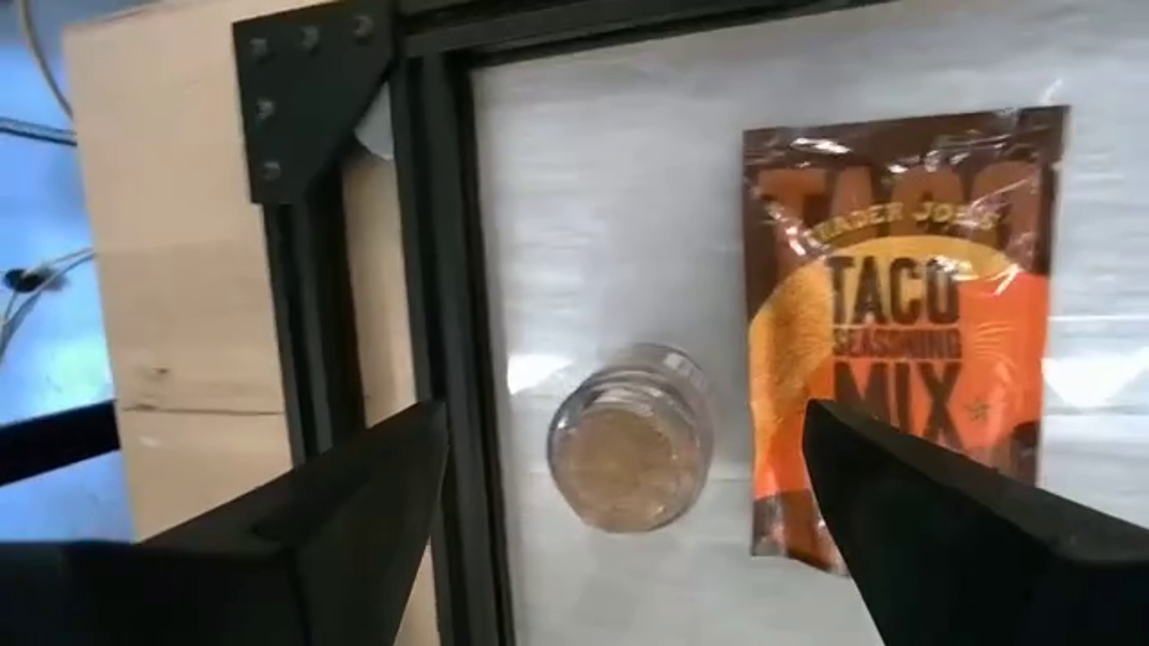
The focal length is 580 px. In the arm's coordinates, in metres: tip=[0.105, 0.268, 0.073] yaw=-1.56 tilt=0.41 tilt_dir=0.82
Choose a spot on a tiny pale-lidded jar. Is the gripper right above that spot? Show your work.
Tiny pale-lidded jar: at (627, 440)
Where the gripper would land: (661, 397)
Error right in the picture ≈ -0.006 m
Error up in the picture ≈ -0.009 m
Picture right, in the arm's axes = (cos(yaw), sin(yaw)) = (cos(-1.56), sin(-1.56)) = (0.011, -1.000)
Picture up, in the arm's axes = (-sin(yaw), cos(yaw)) = (1.000, 0.011)
Move = error right × picture right + error up × picture up = -0.006 × (0.011, -1.000) + (-0.009) × (1.000, 0.011) = (-0.009, 0.006) m
New position = tip + move = (0.105, 0.268) + (-0.009, 0.006) = (0.096, 0.274) m
Length of the move = √((-0.009)² + 0.006²) = 0.011 m
Lined up (within 0.02 m)? 0.011 < 0.02, so yes
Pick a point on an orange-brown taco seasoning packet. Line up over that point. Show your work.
Orange-brown taco seasoning packet: at (907, 323)
Where the gripper would land: (661, 397)
Error right in the picture ≈ 0.061 m
Error up in the picture ≈ 0.016 m
Picture right, in the arm's axes = (cos(yaw), sin(yaw)) = (cos(-1.56), sin(-1.56)) = (0.011, -1.000)
Picture up, in the arm's axes = (-sin(yaw), cos(yaw)) = (1.000, 0.011)
Move = error right × picture right + error up × picture up = 0.061 × (0.011, -1.000) + 0.016 × (1.000, 0.011) = (0.017, -0.061) m
New position = tip + move = (0.105, 0.268) + (0.017, -0.061) = (0.122, 0.207) m
Length of the move = √(0.017² + (-0.061)²) = 0.063 m
Already lined up (within 0.02 m)? 0.063 ≥ 0.02, so no
